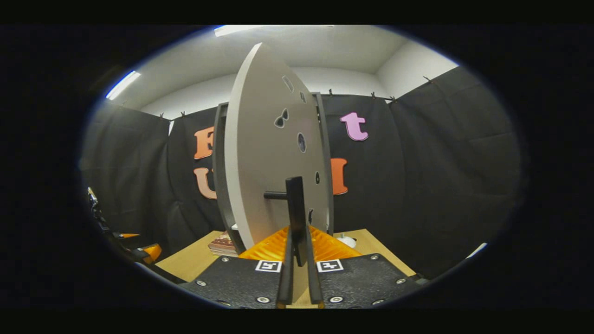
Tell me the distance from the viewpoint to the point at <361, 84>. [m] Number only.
1.286
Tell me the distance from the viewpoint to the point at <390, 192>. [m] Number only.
0.823
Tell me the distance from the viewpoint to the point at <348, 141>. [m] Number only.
0.866
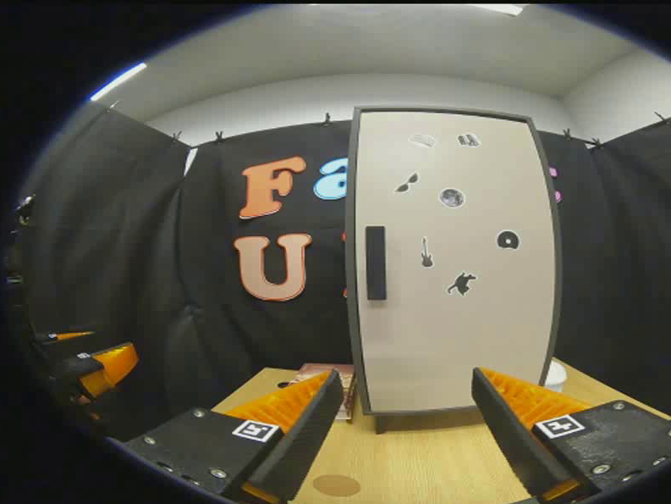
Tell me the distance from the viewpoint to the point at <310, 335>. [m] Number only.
0.989
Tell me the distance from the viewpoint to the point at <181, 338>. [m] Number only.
0.954
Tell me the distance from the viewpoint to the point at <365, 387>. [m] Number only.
0.428
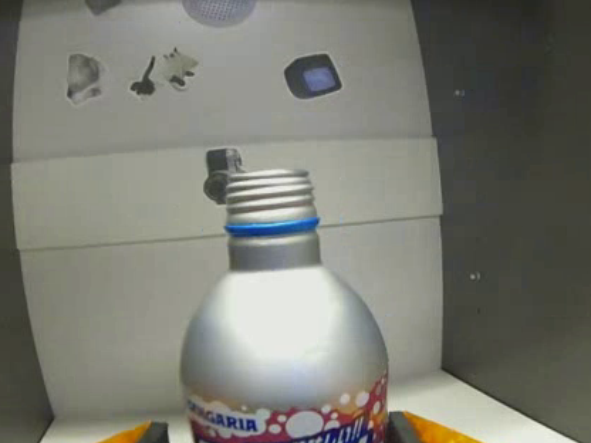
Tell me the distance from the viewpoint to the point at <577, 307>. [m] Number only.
0.225
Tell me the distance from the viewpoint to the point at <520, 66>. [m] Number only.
0.256
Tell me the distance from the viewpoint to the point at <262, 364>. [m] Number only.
0.102
